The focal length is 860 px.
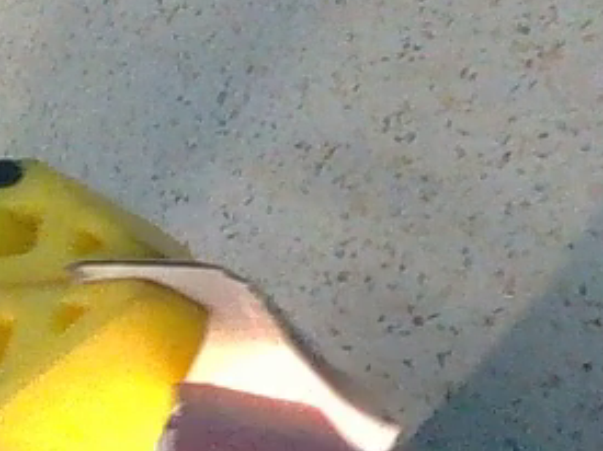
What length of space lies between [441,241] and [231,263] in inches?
3.12

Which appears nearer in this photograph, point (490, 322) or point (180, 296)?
point (180, 296)

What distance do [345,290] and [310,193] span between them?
1.34 inches

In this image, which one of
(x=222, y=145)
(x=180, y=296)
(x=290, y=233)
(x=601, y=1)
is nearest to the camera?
(x=180, y=296)

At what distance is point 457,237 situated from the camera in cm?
23.4

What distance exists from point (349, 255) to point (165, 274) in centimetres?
13.7

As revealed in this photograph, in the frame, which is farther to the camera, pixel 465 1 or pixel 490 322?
pixel 465 1

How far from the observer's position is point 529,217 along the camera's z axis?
0.222 metres

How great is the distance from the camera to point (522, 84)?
230mm

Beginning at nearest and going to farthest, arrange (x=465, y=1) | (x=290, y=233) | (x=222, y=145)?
1. (x=465, y=1)
2. (x=290, y=233)
3. (x=222, y=145)

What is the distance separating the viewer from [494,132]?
0.233 m

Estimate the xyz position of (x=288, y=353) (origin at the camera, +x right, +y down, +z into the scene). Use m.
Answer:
(-0.002, 0.018, 0.122)

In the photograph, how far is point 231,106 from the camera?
0.981 feet

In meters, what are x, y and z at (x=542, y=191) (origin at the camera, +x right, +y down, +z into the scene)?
(0.061, -0.009, 0.221)

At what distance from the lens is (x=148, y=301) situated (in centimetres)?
12.3

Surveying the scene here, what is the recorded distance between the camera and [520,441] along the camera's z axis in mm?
214

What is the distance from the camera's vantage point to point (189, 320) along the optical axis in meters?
0.128

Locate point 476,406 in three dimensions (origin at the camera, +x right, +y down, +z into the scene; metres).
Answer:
(0.044, 0.046, 0.223)

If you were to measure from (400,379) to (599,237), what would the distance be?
66mm

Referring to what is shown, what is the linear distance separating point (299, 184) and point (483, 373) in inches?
3.36

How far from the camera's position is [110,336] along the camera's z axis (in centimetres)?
12.2

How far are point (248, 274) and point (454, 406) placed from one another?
8.4cm

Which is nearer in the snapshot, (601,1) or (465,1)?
(601,1)
